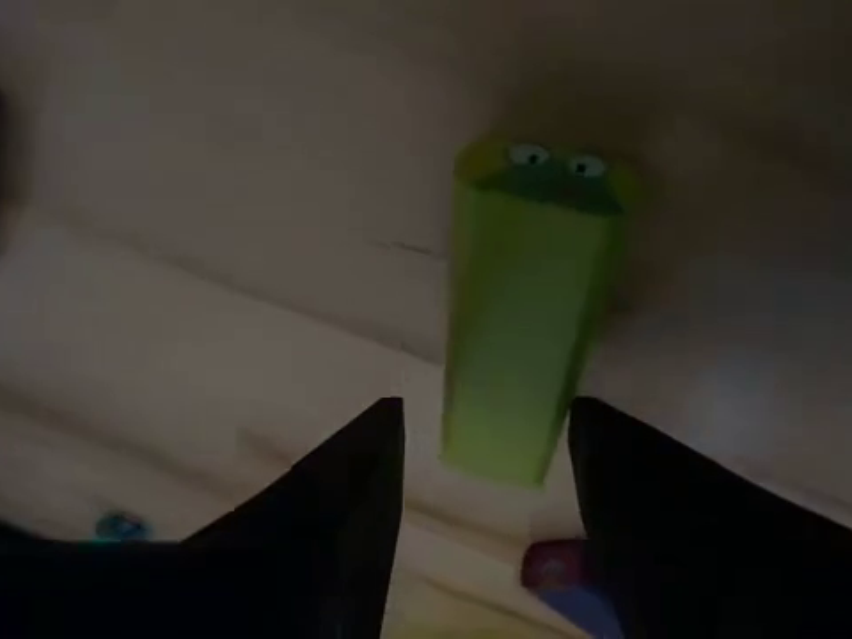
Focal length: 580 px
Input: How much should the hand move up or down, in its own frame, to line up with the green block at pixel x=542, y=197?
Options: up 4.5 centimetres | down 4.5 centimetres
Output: up 4.5 centimetres
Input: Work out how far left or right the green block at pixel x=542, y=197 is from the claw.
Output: Right 0.4 centimetres.
